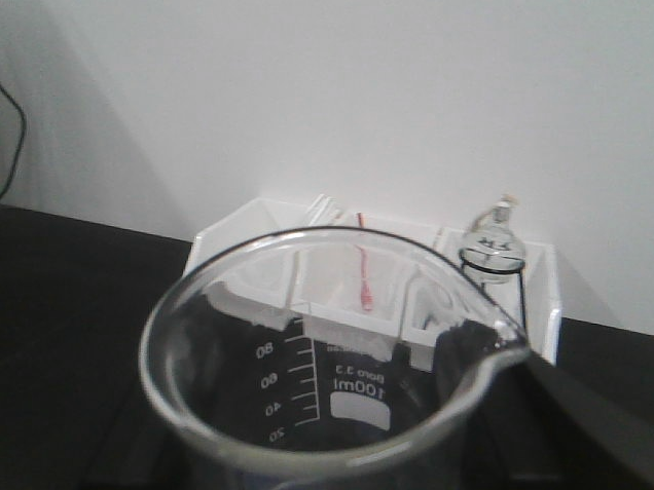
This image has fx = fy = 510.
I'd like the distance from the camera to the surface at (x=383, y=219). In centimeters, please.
about 80.7cm
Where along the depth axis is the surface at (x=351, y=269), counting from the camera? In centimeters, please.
about 13.8cm
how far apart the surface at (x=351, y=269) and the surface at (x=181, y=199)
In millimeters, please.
about 848mm
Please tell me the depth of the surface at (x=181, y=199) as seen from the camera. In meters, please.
about 0.935m
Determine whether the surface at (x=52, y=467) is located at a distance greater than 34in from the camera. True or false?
false
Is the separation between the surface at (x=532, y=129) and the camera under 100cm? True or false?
true
